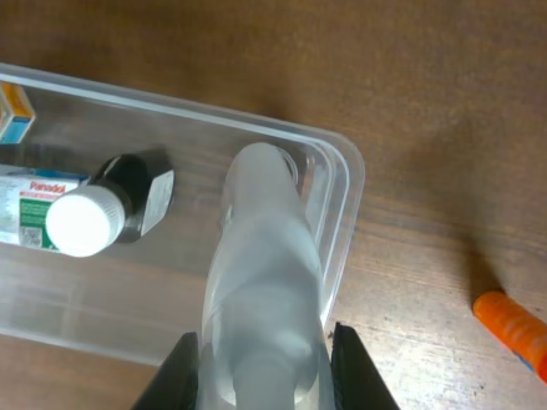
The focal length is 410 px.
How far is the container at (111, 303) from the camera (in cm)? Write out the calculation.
Actual size ≈ 20.6 cm
Edge pixels: (57, 343), (110, 86)
Size in pixels = √((110 - 57)² + (343 - 86)²) = 262 px
Distance from the camera = focal length × actual size / size in pixels = 410 × 20.6 / 262 = 32.2 cm
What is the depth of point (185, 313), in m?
0.313
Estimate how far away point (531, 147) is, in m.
0.275
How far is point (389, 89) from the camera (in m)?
0.272
